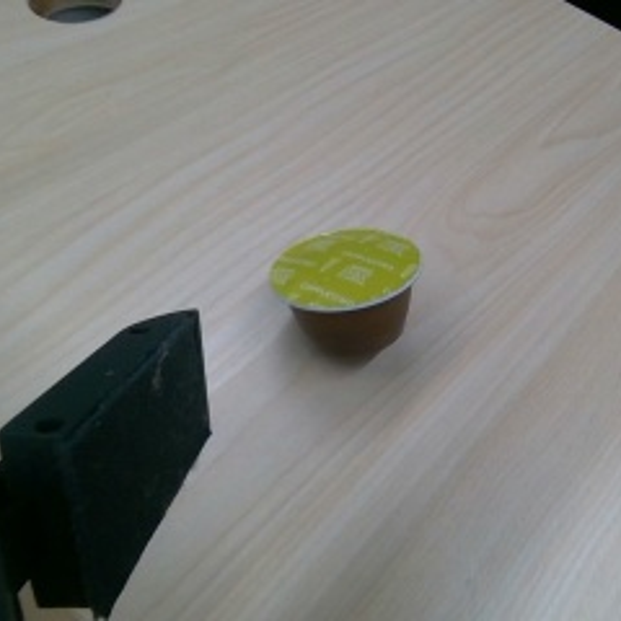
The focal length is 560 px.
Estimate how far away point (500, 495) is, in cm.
19.6
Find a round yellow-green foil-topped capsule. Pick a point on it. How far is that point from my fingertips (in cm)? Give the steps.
Where the fingertips would meet: pixel (441, 348), depth ≈ 11.4 cm
Round yellow-green foil-topped capsule: pixel (345, 272), depth ≈ 19.4 cm
Ahead = object depth - fingertip depth = 19.4 - 11.4 = 8.0 cm
Right of the fingertips ≈ -2.6 cm
Down from the fingertips ≈ -2.1 cm
Total distance = √(ahead² + right² + down²) = √(8.0² + (-2.6)² + (-2.1)²) = 8.7 cm
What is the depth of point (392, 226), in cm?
25.8
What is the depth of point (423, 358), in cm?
22.2
